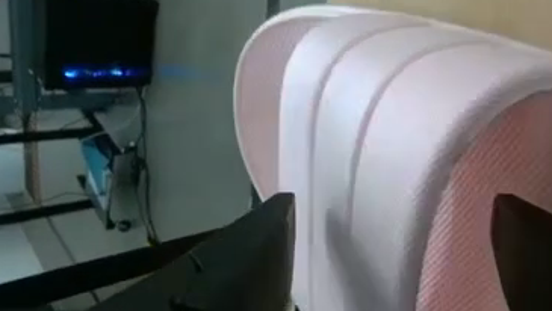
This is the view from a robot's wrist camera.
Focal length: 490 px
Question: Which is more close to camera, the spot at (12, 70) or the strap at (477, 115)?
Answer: The strap at (477, 115)

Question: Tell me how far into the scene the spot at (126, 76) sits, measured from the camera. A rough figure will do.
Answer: 2.8 metres

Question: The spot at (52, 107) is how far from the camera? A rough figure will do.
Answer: 3.0 metres

